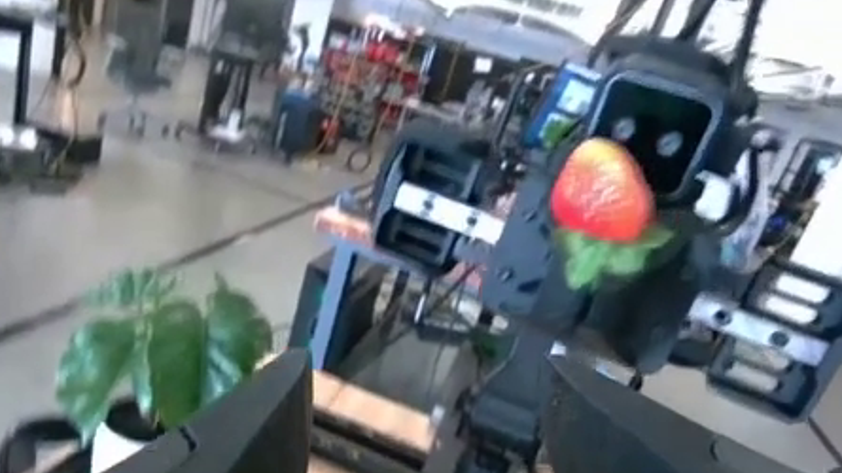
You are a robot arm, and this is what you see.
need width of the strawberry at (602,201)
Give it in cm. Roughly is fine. About 2 centimetres across.
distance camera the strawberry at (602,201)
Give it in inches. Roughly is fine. Somewhere near 6 inches.
